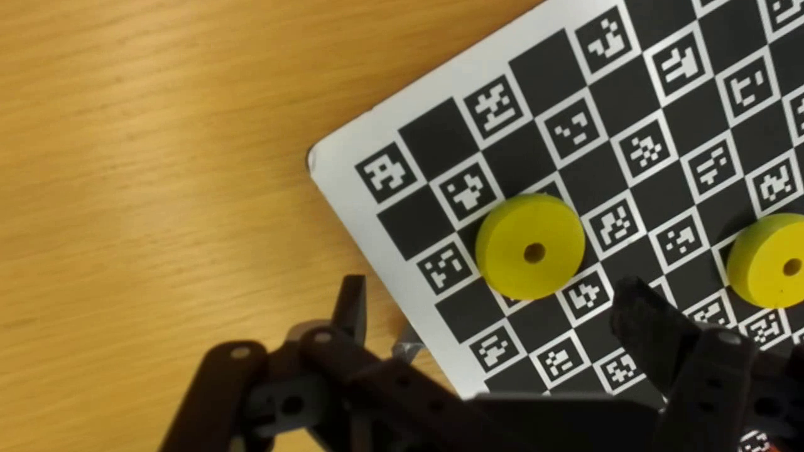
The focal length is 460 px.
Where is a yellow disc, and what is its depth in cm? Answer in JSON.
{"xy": [531, 242], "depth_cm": 15.2}
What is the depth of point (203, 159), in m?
0.161
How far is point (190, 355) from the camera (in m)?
0.187
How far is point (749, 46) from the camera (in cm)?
15.2
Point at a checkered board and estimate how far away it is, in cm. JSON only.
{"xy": [620, 107], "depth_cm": 15.2}
